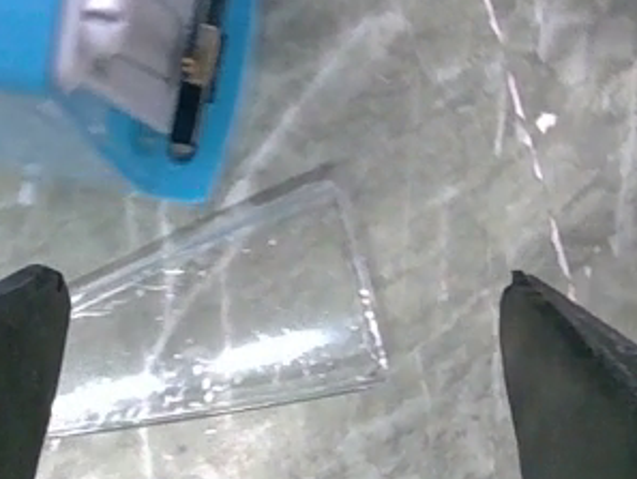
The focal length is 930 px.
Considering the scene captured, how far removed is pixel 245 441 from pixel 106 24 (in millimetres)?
236

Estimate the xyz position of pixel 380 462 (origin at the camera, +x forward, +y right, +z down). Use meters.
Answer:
(0.359, 0.024, 0.084)

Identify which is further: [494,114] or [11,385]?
[494,114]

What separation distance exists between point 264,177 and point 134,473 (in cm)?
11.8

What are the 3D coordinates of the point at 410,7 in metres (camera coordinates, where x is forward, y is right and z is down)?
(0.339, 0.034, -0.086)

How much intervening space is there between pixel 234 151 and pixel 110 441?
114mm

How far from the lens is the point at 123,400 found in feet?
1.110

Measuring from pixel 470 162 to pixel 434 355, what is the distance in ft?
0.245

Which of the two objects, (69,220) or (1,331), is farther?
(69,220)

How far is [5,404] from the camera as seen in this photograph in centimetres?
12.3

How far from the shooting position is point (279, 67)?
0.333 metres

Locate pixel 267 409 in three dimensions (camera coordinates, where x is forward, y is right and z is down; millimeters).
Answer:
(348, -19, 62)

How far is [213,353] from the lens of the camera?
34.2 cm

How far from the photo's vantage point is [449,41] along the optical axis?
343 millimetres

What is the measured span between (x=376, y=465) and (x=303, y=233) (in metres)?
0.093

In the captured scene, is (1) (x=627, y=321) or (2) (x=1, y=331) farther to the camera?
(1) (x=627, y=321)

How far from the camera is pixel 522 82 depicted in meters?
0.350

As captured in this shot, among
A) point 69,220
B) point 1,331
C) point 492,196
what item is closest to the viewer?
point 1,331

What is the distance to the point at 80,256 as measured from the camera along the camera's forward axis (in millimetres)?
329

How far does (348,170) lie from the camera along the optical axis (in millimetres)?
342

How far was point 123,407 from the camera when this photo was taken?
1.111 ft

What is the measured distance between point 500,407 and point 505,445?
1.6 cm

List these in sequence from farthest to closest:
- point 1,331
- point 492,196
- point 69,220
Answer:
1. point 492,196
2. point 69,220
3. point 1,331
